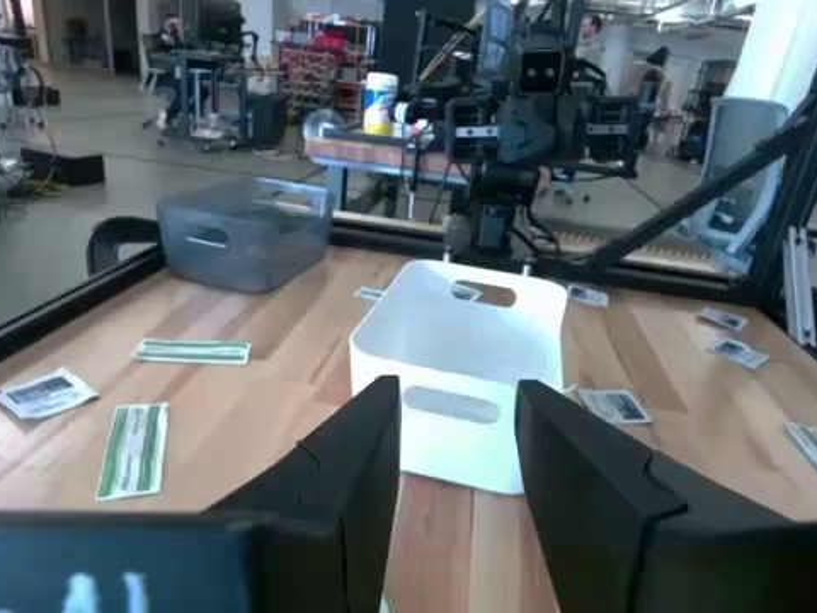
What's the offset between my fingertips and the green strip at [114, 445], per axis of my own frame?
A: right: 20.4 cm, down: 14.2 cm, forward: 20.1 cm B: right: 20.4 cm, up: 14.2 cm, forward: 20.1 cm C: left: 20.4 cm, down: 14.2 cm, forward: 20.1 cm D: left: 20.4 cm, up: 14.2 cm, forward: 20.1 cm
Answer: C
